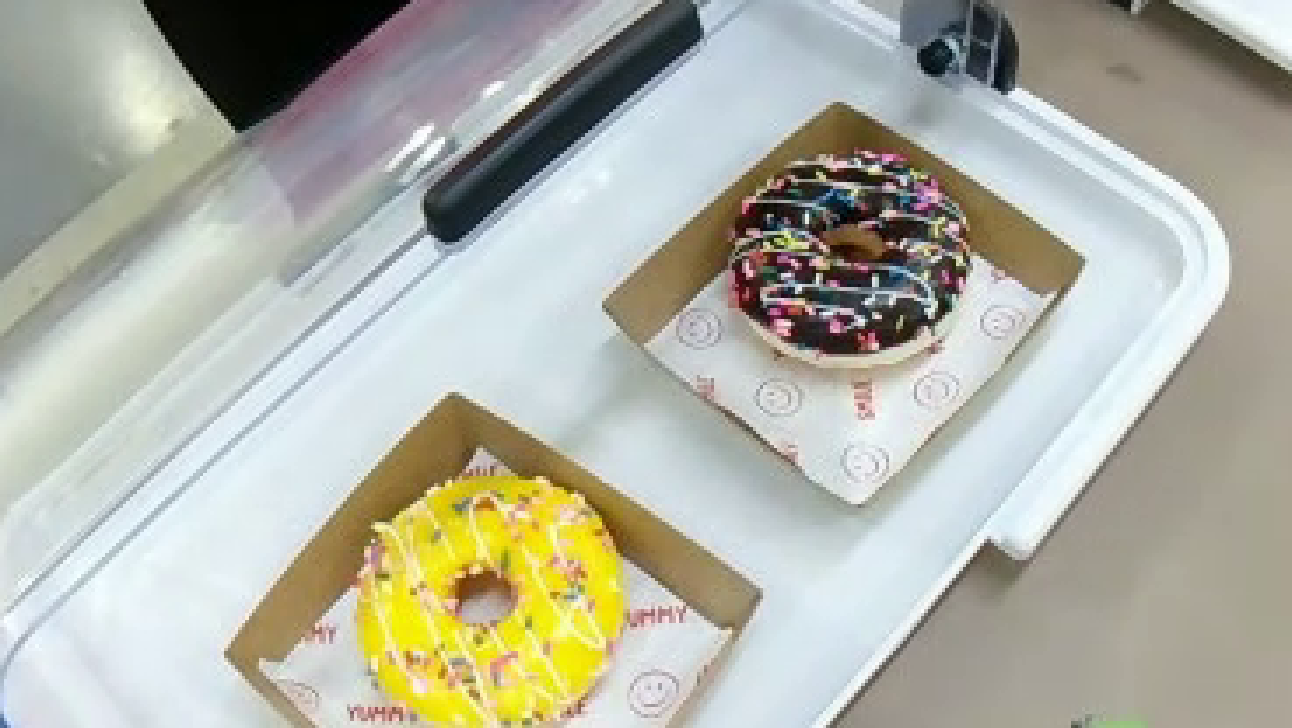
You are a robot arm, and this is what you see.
- the sprinkled donut at pixel (852, 257) aperture needed: 0.092 metres.
- estimated 3D distance, the cardboard box at pixel (456, 432) to the sprinkled donut at pixel (852, 257): 0.165 metres.
